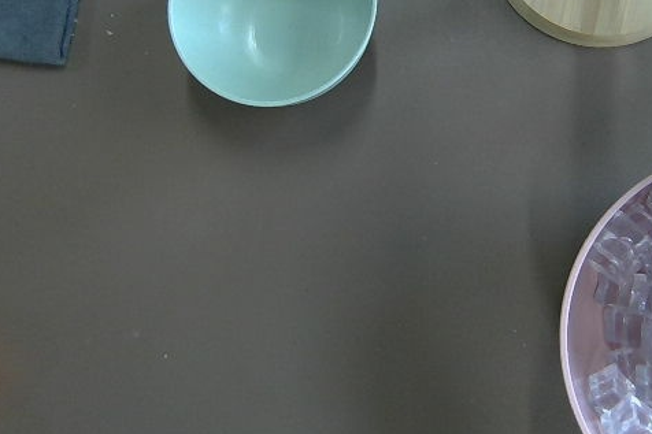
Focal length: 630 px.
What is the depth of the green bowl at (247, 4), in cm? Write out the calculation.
True span ≈ 13.3 cm
Opposite edges: (169, 4), (375, 4)
Apparent span = 375 − 169 = 206 px
Distance = focal length × true span ÷ apparent span = 630 × 13.3 ÷ 206 = 40.7 cm
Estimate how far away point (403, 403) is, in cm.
41.3
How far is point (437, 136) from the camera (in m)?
0.433
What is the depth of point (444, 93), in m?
0.437
